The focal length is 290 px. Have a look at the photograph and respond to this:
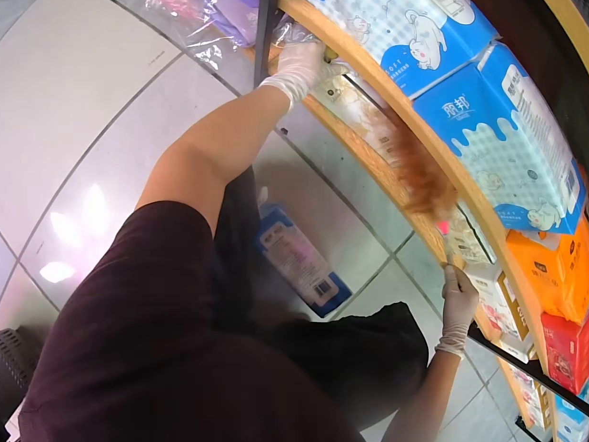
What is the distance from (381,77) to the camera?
14.29 inches

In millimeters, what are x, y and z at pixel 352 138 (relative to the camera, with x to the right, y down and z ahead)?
(129, -182, 621)

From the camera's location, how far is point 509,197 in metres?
0.337

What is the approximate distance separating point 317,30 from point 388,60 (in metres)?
0.112

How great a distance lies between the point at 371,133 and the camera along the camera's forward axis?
569mm

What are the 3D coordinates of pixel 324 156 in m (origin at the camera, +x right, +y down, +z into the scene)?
(0.077, -0.167, 0.739)

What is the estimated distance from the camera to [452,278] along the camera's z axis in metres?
0.443

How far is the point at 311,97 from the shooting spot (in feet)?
1.945

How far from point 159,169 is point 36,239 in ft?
2.391

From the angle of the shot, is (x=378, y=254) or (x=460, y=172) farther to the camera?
(x=378, y=254)

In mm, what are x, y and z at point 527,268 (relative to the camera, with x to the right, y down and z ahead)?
(432, 71, 406)

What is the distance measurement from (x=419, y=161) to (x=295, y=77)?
0.751ft

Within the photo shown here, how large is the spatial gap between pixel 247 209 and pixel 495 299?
2.165ft

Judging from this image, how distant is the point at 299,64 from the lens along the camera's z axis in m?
0.402

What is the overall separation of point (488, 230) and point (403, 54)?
0.989 ft

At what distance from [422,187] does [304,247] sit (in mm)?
266

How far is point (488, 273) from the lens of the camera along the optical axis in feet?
1.931

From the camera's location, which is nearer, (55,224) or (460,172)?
(460,172)

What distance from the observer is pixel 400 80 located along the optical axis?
0.348 meters

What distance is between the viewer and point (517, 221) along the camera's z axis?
36.3cm

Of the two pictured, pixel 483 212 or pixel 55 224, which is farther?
pixel 55 224
